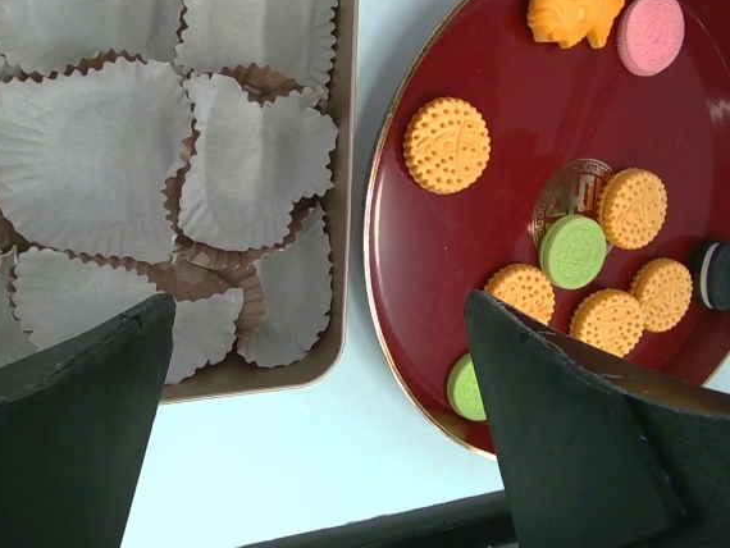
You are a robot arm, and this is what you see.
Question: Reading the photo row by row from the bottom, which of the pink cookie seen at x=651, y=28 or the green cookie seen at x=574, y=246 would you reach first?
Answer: The green cookie

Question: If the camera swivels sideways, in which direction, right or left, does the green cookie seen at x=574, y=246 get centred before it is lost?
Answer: Right

